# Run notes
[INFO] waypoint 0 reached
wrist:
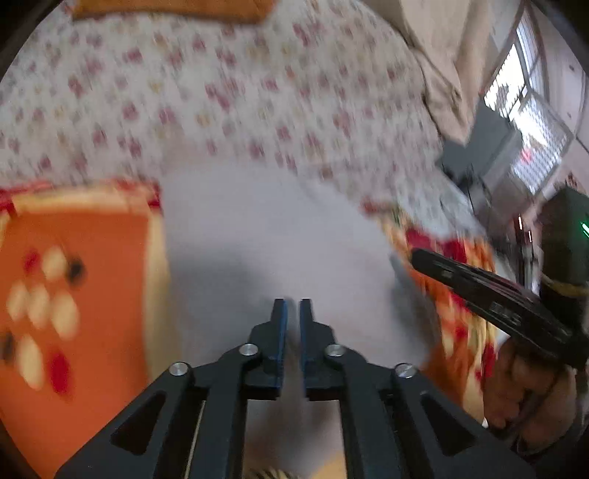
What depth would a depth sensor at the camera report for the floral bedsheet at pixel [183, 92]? 10.1 in.
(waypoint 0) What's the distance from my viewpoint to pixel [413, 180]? 22.0 in.
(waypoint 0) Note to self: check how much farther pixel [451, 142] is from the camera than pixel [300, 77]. 11.5 in.
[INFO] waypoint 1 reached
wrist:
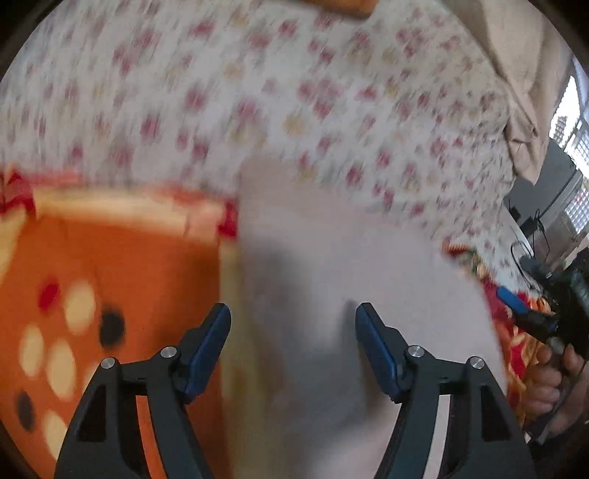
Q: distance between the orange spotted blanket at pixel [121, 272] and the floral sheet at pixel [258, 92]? 9.2 in.
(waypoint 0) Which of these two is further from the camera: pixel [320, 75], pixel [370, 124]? Pixel [370, 124].
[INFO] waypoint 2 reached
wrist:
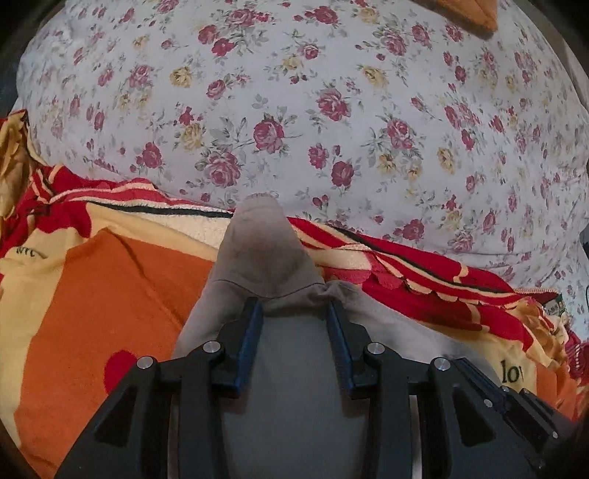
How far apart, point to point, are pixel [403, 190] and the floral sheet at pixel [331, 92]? 4.2 in.
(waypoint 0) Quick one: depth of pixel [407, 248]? 15.0 in.
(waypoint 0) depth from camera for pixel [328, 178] 17.0 in.
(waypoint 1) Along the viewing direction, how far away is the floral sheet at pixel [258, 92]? 8.5 in.
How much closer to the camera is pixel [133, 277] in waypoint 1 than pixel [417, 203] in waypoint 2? 1.5 in.
